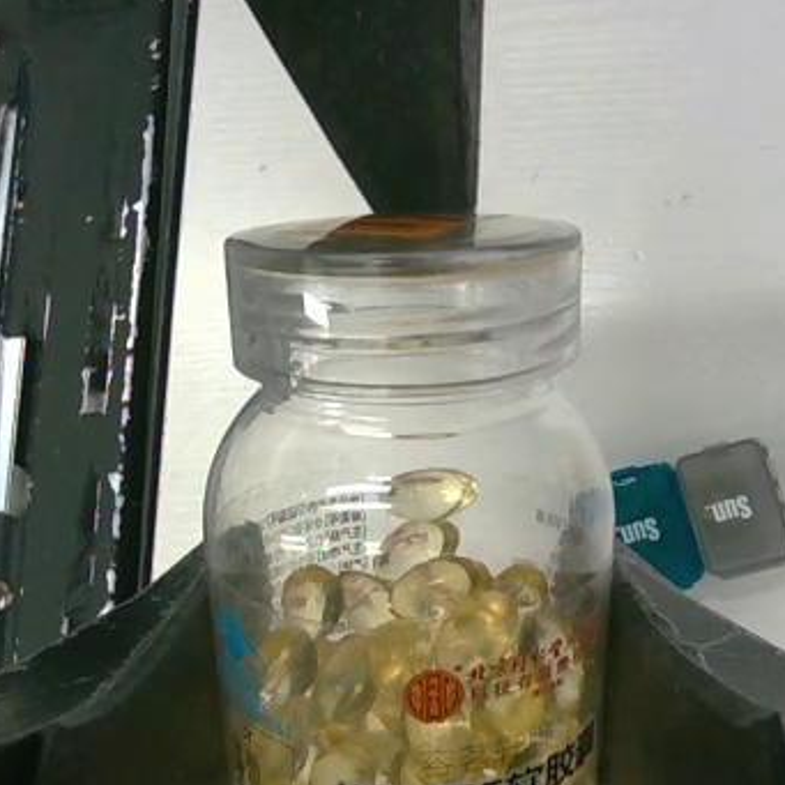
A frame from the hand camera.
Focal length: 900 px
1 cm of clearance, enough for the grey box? No
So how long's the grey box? About 3.9 cm
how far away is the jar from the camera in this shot About 8.8 cm
